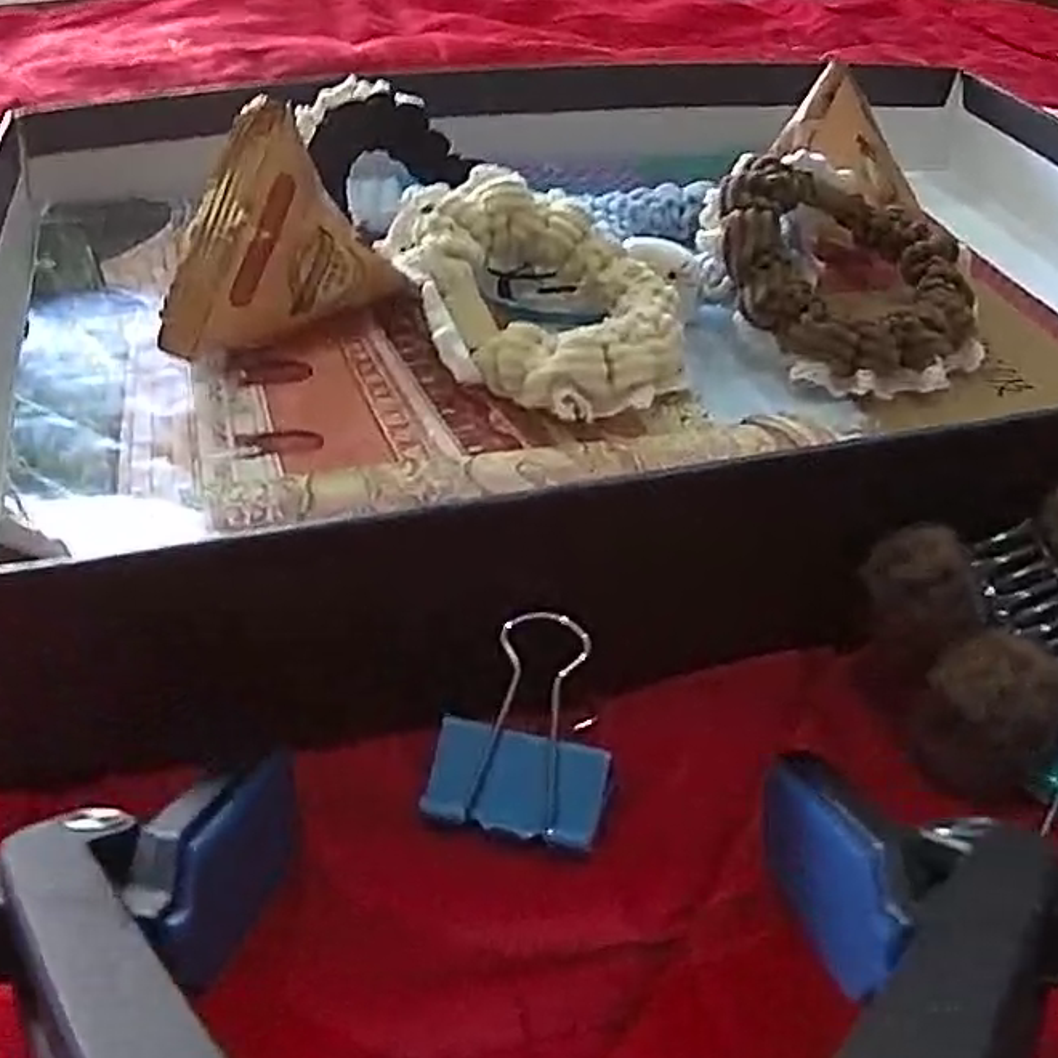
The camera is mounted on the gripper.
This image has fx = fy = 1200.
What's the real length of the cream scrunchie located at (476, 228), longest dimension?
a: 7.3 inches b: 4.6 inches c: 2.9 inches
=> c
Work out which of the brown scrunchie located at (922, 329) and the blue binder clip located at (494, 778) is closer to the camera.
a: the blue binder clip b: the brown scrunchie
=> a
Figure out whether the cream scrunchie located at (476, 228) or the black shallow box is nearer the camera.
a: the black shallow box b: the cream scrunchie
=> a
